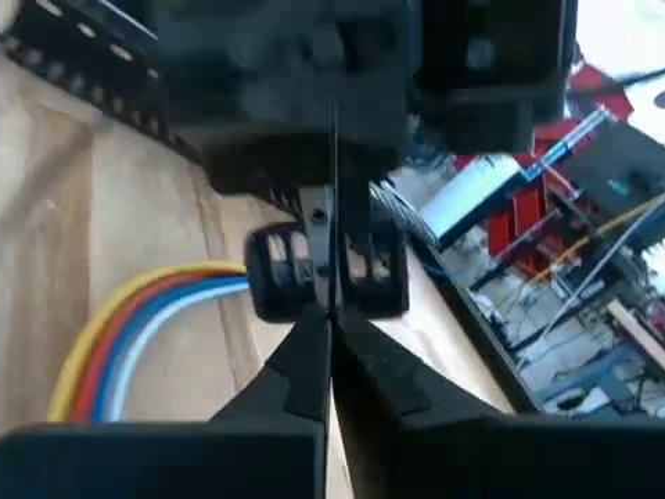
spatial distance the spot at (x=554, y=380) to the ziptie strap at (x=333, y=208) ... 332.2 centimeters
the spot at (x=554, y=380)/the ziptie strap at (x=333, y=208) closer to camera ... the ziptie strap at (x=333, y=208)
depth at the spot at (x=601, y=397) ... 272.5 centimeters
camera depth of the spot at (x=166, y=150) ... 32.2 centimeters
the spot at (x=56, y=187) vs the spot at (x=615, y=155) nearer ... the spot at (x=56, y=187)
